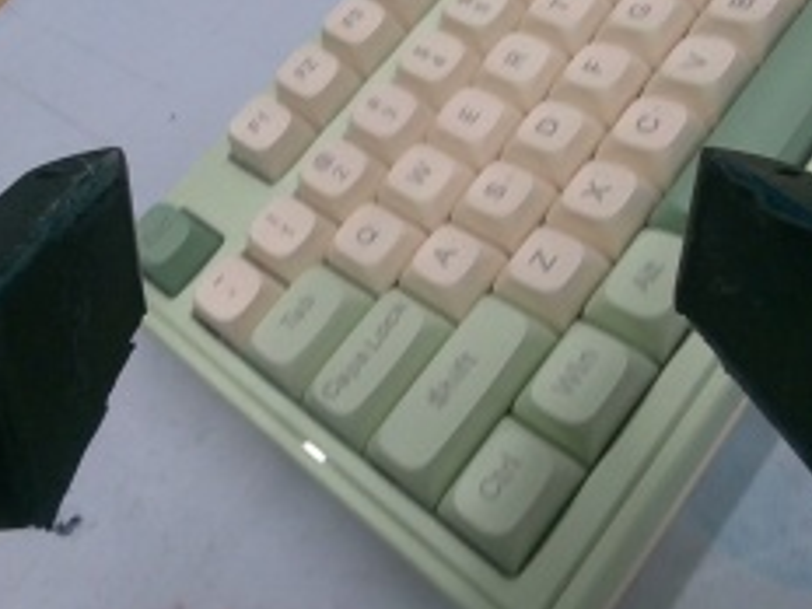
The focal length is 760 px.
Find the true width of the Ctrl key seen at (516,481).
I'd put it at 0.016 meters.
